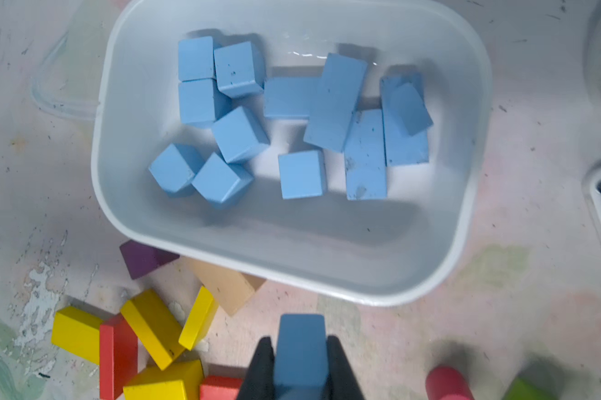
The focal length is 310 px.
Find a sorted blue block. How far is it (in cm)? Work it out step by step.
Location: (334, 103)
Opposite edges: (313, 95), (356, 108)
Apparent size = sqrt((356 - 313)^2 + (108 - 95)^2) = 45 px
True size ≈ 3.1 cm
Depth = focal length * true size / apparent size = 310 * 3.1 / 45 = 21.4 cm
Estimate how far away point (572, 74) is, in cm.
21.2
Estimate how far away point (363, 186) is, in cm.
22.5
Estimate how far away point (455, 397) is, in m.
0.200
